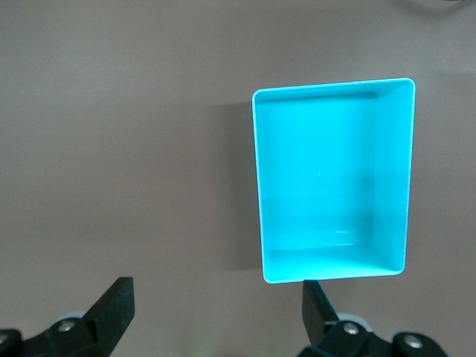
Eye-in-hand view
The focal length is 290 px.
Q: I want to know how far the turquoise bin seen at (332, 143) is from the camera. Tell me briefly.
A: It's about 541 millimeters away.
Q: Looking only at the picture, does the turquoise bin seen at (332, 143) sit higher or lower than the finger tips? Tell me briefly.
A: The turquoise bin seen at (332, 143) is higher in the picture.
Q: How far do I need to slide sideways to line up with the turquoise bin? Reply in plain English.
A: 190 millimeters to the right to line up with the turquoise bin.
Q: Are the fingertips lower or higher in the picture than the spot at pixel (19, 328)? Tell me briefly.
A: In the picture, the fingertips appear higher than the spot at pixel (19, 328).
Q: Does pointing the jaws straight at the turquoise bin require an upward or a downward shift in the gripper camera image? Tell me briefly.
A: Up in the wrist-cam view.
